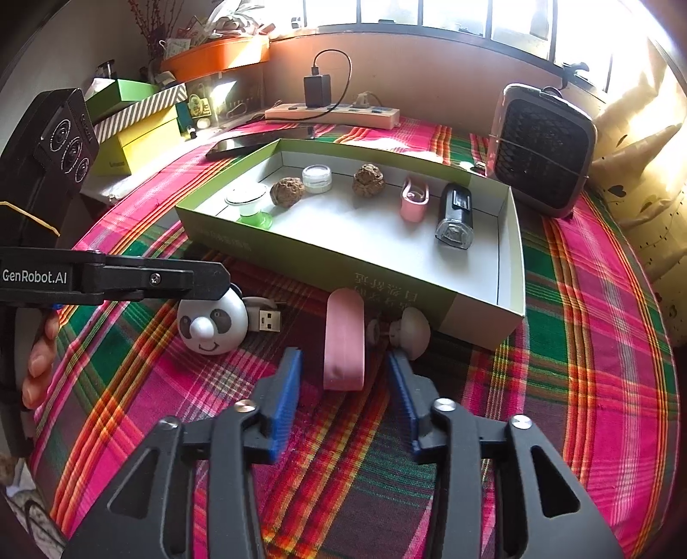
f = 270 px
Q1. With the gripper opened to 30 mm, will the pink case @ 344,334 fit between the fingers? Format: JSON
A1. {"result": true}

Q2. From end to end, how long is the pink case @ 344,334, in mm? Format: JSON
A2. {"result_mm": 49}

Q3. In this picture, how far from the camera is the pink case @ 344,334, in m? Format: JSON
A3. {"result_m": 0.118}

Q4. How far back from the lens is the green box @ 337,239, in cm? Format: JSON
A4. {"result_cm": 19.1}

